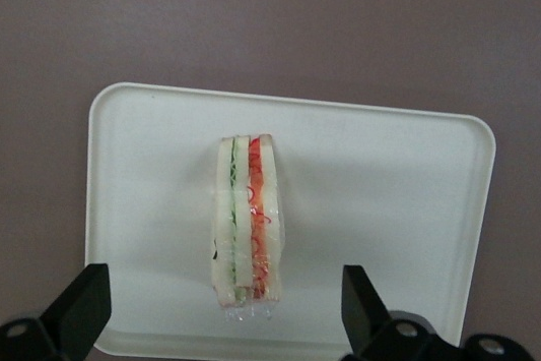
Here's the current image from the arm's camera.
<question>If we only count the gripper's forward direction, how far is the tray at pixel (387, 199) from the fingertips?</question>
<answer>0.211m</answer>
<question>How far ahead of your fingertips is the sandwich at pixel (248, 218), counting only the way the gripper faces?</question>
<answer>0.141m</answer>
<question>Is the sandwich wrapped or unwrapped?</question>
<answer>Wrapped</answer>
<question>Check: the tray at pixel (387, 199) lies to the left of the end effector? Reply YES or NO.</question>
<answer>NO</answer>
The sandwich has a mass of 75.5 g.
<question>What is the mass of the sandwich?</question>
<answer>75.5 g</answer>
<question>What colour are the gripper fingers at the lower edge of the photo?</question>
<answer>The gripper fingers are black.</answer>
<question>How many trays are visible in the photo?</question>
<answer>One tray</answer>
